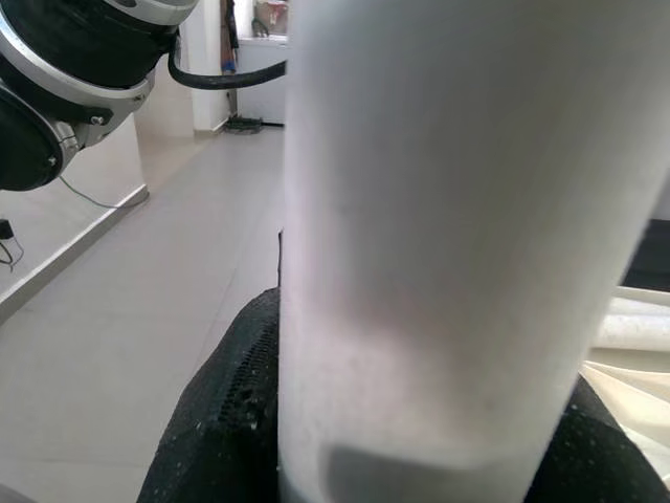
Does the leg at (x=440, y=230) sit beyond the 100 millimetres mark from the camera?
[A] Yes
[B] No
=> B
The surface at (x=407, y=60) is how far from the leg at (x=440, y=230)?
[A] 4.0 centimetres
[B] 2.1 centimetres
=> B
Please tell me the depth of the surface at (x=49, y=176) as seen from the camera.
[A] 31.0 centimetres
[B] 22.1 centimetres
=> B
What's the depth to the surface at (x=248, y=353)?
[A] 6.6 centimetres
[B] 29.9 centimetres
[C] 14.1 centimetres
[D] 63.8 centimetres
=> A
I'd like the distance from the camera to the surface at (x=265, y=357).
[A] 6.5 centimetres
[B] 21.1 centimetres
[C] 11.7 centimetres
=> A
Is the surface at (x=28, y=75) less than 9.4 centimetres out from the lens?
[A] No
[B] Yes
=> A
